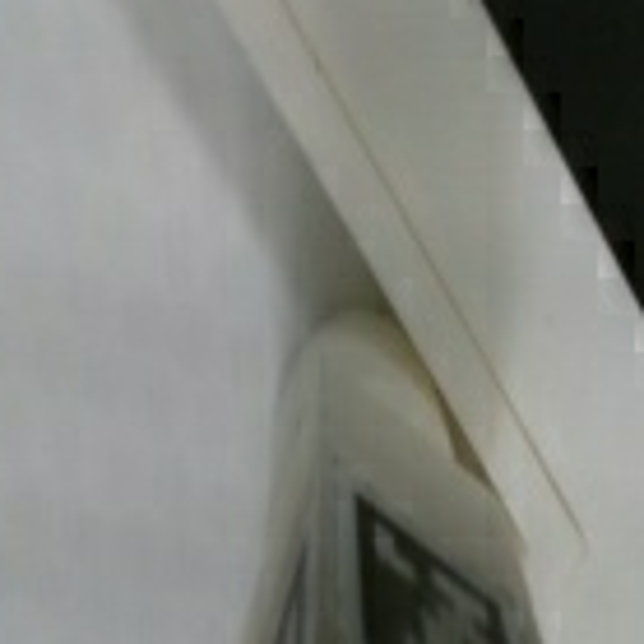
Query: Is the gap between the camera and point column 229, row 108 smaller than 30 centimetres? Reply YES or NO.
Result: YES
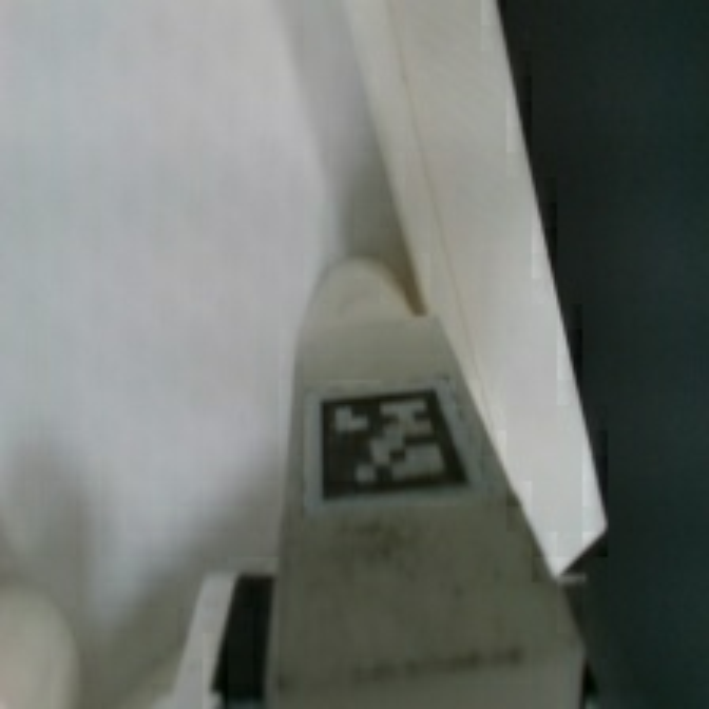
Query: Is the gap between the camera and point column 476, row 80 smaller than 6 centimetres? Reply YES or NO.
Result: NO
